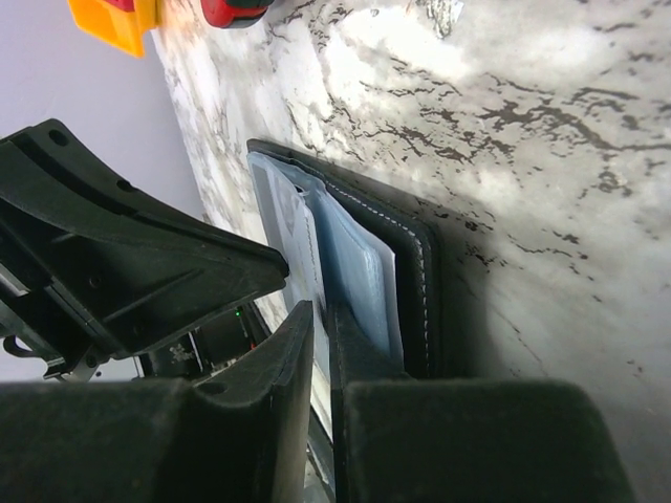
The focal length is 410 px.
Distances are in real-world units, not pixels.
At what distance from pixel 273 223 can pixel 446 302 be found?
123mm

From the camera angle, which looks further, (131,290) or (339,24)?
(131,290)

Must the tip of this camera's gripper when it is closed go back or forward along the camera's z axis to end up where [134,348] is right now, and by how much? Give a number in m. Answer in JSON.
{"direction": "forward", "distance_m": 0.039}

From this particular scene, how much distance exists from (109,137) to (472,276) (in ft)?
2.253

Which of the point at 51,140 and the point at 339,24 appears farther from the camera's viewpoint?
the point at 51,140

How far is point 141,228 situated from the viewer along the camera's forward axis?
17.1 cm

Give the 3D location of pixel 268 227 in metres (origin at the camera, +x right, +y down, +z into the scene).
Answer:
(-0.036, -0.013, 0.214)

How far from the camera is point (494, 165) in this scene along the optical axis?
70 mm

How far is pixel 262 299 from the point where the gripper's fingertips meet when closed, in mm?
263

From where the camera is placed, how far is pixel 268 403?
0.058 metres

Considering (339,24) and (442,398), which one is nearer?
(442,398)

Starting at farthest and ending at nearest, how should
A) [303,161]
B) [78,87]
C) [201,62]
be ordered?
[78,87] → [201,62] → [303,161]

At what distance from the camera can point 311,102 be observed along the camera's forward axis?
0.435ft

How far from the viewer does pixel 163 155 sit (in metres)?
0.674

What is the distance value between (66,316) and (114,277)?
0.028m

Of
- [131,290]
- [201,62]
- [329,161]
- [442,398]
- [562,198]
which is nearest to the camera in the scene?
[442,398]

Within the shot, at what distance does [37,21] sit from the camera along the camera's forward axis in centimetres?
52.9

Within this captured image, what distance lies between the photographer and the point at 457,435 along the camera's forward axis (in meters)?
0.031

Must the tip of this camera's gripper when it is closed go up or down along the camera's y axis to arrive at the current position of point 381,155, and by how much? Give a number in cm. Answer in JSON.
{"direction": "up", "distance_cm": 4.4}

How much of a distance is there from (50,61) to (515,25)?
68.6 centimetres

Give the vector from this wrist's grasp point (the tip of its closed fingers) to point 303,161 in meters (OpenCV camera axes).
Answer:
(-0.007, -0.055, 0.009)

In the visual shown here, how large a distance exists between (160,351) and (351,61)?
45.1 centimetres

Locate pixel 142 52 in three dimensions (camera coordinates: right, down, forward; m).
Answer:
(-0.214, -0.220, 0.445)

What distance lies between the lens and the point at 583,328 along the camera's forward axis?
0.064m

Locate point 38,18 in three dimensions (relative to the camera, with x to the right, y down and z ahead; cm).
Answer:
(-38.9, -30.6, 52.9)

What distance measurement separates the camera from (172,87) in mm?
524

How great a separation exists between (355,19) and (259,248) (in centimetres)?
11.5
